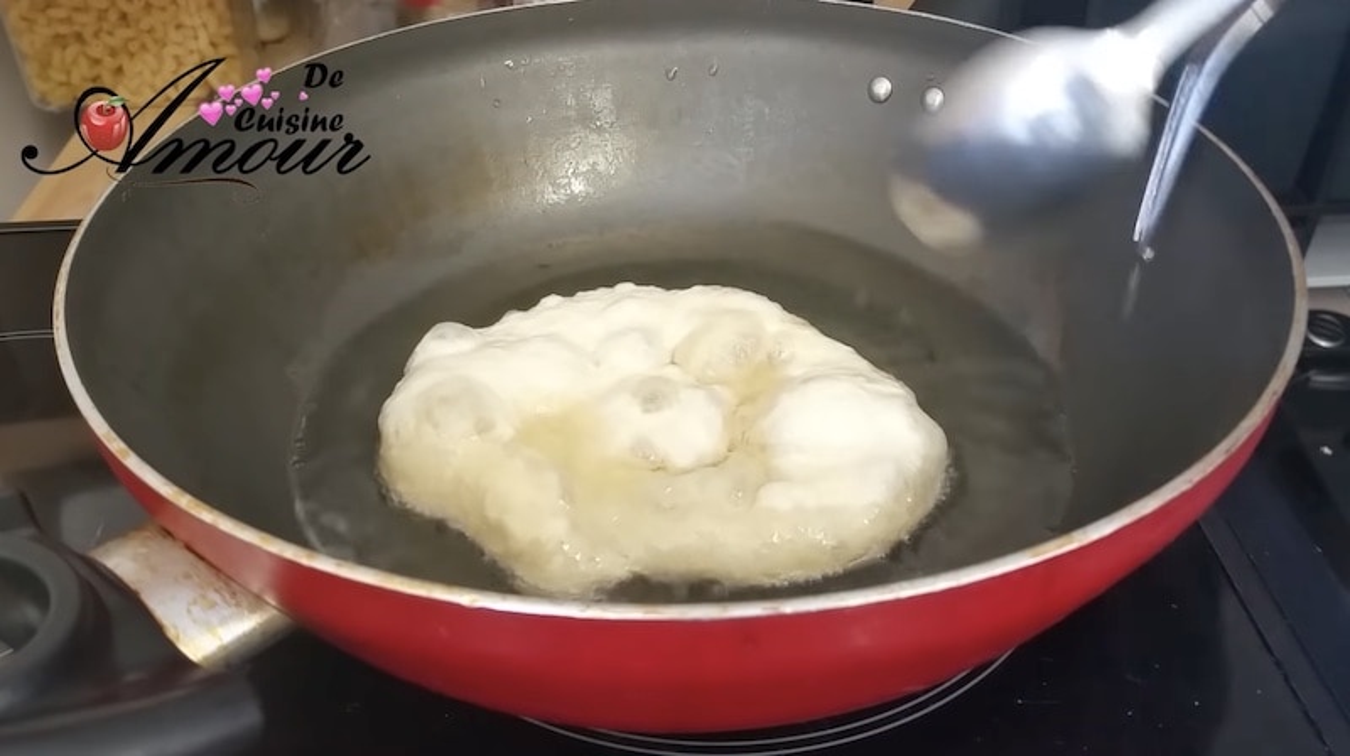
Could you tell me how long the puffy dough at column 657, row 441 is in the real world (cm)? 13.5 centimeters
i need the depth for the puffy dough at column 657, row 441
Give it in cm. 45.6 centimeters
